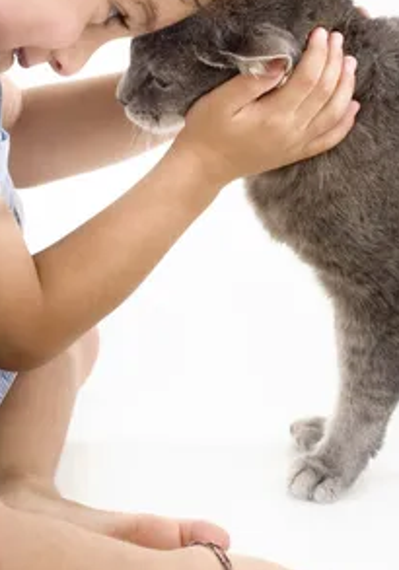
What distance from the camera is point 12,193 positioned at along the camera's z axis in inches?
61.4

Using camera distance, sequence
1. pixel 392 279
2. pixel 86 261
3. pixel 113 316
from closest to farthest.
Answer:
pixel 86 261 → pixel 392 279 → pixel 113 316

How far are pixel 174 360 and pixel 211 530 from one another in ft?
1.91

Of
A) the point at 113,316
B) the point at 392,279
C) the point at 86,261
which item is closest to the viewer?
the point at 86,261

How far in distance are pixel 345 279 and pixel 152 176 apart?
336mm

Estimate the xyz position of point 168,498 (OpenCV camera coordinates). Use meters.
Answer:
(-0.03, 0.23, 1.60)

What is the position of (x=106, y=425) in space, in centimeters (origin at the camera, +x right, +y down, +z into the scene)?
(-12, 17, 179)

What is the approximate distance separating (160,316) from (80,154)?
34cm

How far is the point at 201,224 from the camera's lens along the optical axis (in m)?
2.25

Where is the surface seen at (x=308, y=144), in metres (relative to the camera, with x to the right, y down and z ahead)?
(0.12, -0.15, 1.55)

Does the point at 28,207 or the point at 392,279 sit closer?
the point at 392,279

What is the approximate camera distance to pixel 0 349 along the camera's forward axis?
135 centimetres

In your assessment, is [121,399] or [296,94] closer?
[296,94]

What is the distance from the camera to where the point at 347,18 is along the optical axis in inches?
63.2

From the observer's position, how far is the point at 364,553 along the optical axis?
4.93 ft

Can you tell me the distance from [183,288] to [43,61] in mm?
689

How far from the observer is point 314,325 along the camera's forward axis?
2.07 metres

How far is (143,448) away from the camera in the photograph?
173 cm

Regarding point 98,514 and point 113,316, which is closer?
point 98,514

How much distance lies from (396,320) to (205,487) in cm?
29

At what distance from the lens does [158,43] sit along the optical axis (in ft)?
5.19

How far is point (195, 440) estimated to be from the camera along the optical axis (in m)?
1.75

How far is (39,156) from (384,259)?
49 cm
